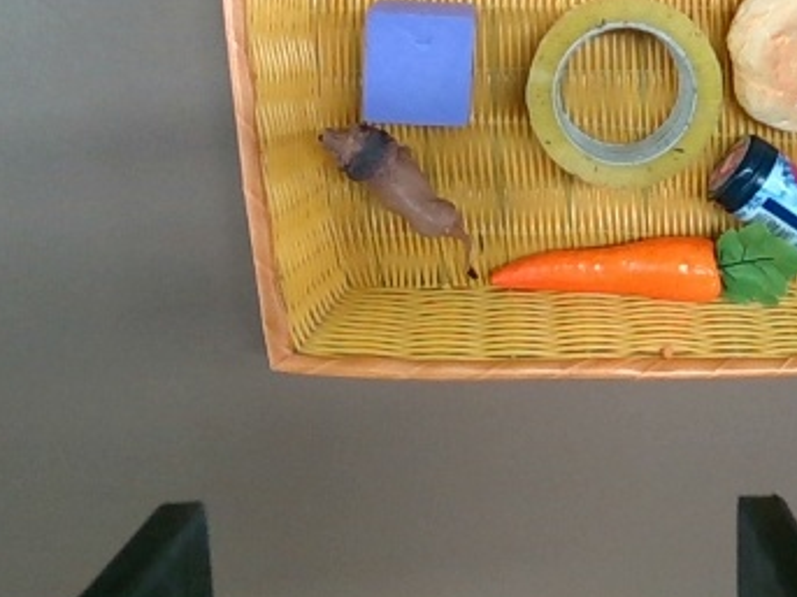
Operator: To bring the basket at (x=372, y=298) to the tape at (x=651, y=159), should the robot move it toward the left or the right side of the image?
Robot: Right.
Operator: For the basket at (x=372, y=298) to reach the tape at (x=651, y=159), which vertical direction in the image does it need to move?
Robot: Up.
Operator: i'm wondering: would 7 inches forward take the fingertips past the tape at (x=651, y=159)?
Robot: No.
